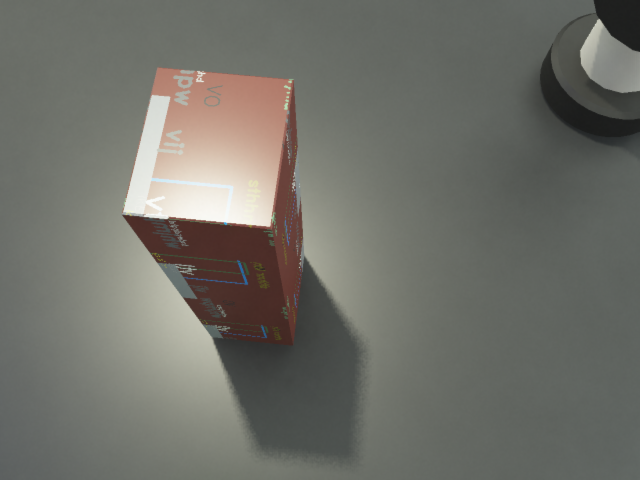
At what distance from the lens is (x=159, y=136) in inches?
10.12

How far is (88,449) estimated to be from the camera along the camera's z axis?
424mm

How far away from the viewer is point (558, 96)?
0.51 m

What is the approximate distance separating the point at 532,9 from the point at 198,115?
1.386 feet

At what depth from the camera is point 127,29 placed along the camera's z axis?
555 millimetres

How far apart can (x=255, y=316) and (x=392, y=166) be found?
0.19m

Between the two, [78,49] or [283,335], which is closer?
[283,335]

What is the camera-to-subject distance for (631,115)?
0.48 metres

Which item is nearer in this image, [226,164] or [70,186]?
[226,164]

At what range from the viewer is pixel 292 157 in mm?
299

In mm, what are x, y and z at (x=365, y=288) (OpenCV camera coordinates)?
(34, 37, 467)

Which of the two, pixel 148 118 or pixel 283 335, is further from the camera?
pixel 283 335

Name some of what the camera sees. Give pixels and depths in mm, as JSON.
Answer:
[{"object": "box", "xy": [223, 199], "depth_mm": 246}]

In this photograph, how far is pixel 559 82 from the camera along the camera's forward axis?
49.8 cm

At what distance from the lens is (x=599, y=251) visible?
1.569 ft

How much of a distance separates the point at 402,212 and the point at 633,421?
0.22 m

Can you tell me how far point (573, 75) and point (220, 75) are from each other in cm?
34.2

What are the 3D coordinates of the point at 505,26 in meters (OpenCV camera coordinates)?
(0.168, -0.193, 0.558)
